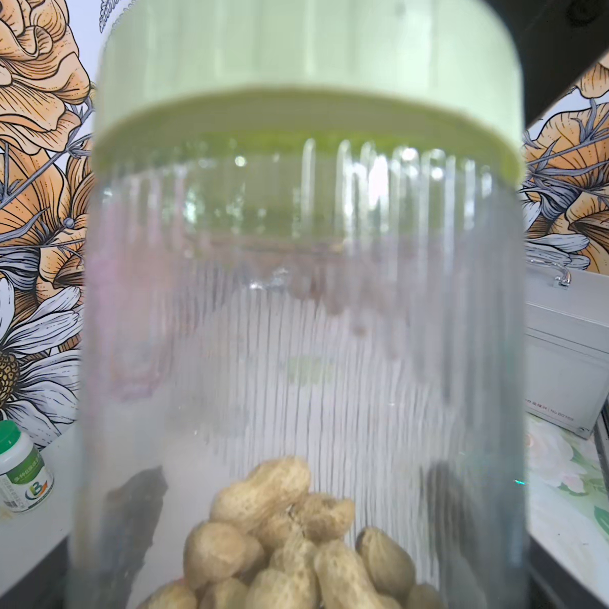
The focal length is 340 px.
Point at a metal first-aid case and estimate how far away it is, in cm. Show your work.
Location: (583, 307)
Opposite edges: (553, 422), (587, 272)
Span in pixels = sqrt((587 - 553)**2 + (422 - 272)**2) = 154 px
Physical span ~ 21.1 cm
Distance from the camera = focal length * physical span / span in pixels = 340 * 21.1 / 154 = 46.6 cm
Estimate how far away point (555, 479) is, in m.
0.422
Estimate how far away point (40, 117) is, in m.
0.447
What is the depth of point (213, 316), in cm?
8.9
